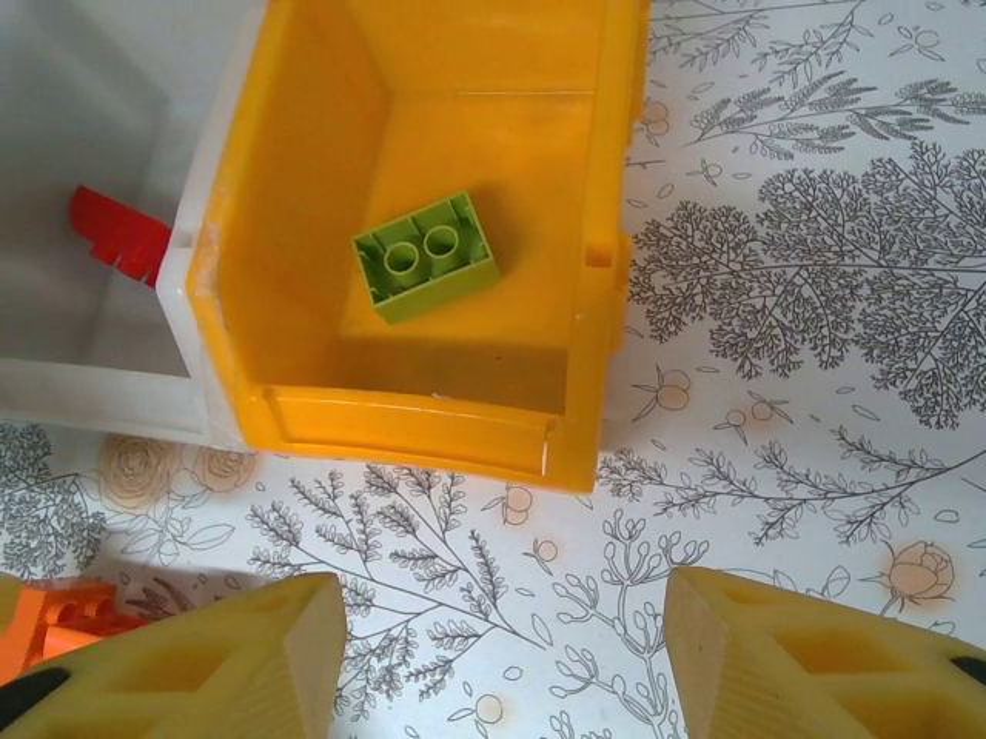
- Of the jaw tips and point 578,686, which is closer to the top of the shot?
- The jaw tips are closer to the top edge than point 578,686.
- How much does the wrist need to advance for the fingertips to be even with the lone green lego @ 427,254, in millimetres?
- Something like 155 millimetres.
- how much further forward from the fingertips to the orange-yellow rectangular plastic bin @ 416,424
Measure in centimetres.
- Estimated 9 centimetres.
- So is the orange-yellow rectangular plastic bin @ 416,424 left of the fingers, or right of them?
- Left for the orange-yellow rectangular plastic bin @ 416,424.
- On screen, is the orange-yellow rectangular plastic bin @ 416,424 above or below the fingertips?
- In the photo, the orange-yellow rectangular plastic bin @ 416,424 is above the fingertips.
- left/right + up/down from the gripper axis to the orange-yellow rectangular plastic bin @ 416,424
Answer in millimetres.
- It's 25 millimetres left and 22 millimetres down.
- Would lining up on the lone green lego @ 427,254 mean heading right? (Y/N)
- N
